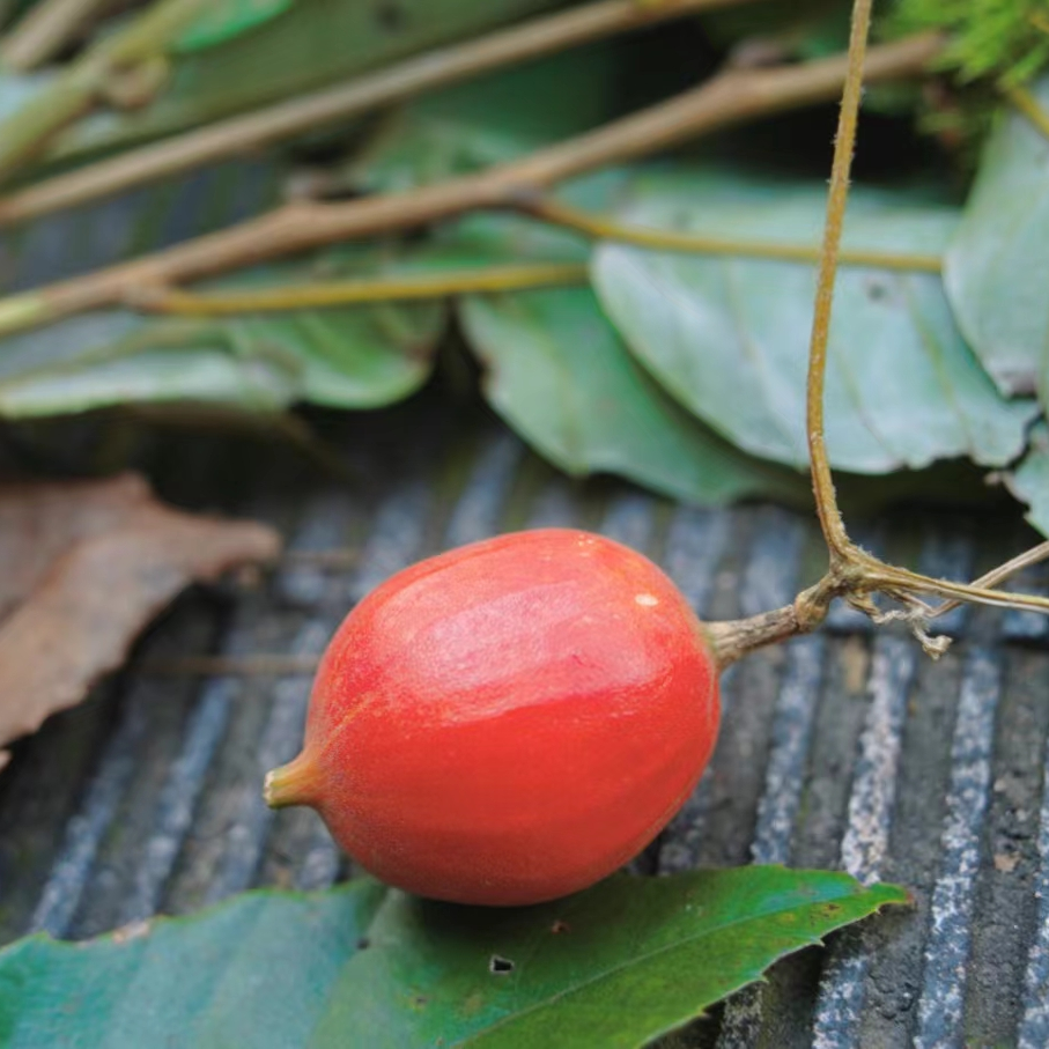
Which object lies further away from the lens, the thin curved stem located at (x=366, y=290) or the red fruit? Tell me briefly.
The more distant is the thin curved stem.
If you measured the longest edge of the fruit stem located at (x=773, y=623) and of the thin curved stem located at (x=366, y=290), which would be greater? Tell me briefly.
Looks like the thin curved stem.
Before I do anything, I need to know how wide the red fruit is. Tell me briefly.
Best guess: 1.9 inches.
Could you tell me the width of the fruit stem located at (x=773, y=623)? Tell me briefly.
About 0.2 inches, judging by the image.
